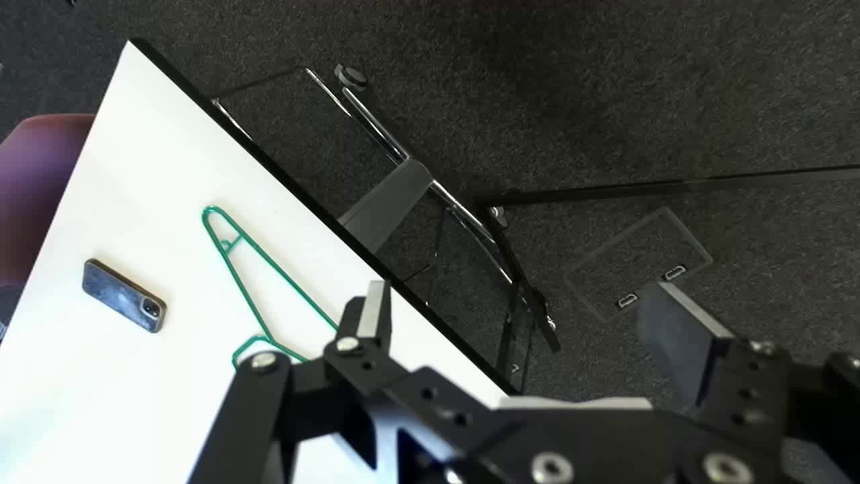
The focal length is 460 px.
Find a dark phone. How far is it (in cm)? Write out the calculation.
Position in the image: (125, 296)
Edge pixels: (84, 271), (163, 321)
Size in pixels = sqrt((163 - 84)**2 + (321 - 271)**2) = 93 px
Physical size ~ 15.5 cm
Depth = focal length * physical size / size in pixels = 460 * 15.5 / 93 = 76.7 cm
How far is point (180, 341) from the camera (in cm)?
78.6
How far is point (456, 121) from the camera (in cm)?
125.6
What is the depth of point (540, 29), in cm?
111.2
